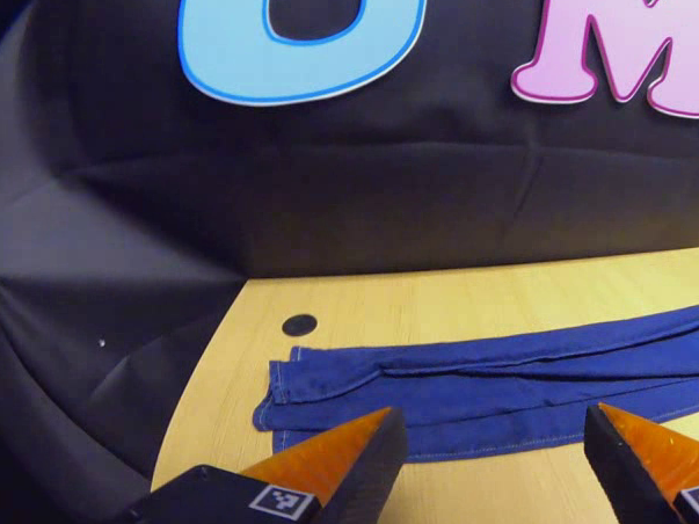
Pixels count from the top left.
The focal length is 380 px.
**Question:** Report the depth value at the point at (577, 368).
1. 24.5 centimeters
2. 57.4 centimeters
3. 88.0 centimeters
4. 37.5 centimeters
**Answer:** 4

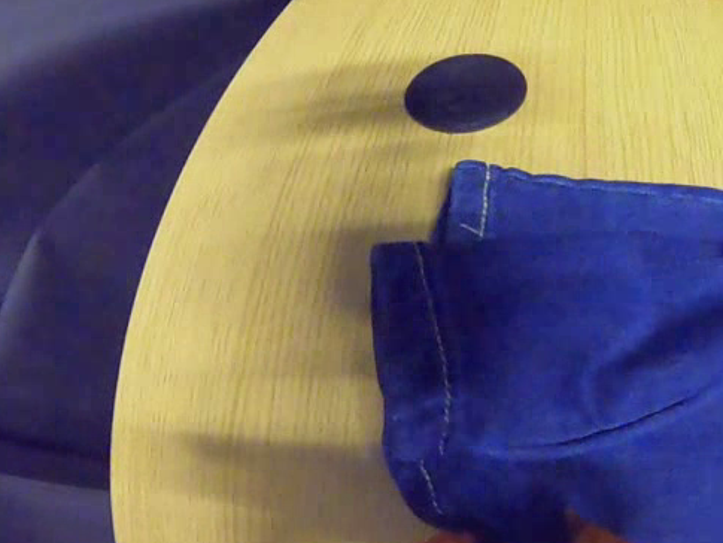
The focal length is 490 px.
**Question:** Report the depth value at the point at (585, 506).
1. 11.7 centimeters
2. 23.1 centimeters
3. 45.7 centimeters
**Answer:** 1

